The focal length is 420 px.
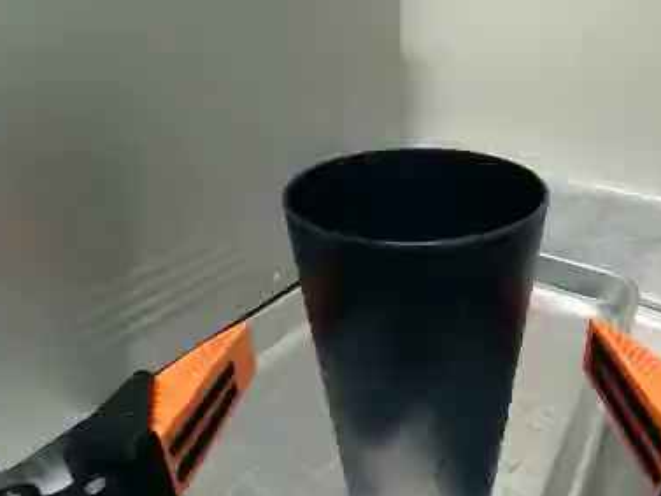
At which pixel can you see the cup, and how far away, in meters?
[425, 414], 0.133 meters

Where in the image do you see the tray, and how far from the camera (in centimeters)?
[607,300], 31.6 centimeters

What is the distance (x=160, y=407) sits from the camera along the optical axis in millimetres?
133

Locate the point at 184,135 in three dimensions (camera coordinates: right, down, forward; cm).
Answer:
(-7.7, -6.1, 24.7)

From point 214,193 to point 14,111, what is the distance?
0.099 metres

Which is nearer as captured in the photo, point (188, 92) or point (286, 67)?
point (188, 92)

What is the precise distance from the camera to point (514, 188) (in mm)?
148

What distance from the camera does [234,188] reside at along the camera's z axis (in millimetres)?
280

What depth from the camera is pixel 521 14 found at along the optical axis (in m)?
0.341

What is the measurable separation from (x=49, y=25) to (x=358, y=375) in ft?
0.614

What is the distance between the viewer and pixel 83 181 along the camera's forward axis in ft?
0.720

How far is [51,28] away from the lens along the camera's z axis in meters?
0.193

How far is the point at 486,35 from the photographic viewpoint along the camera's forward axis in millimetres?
369

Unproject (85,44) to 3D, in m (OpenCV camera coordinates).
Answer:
(-0.104, -0.088, 0.203)

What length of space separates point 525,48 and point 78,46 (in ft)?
1.083

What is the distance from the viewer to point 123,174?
9.10 inches

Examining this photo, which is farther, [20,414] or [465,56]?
[465,56]

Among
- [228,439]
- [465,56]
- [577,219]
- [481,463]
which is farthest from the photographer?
[465,56]
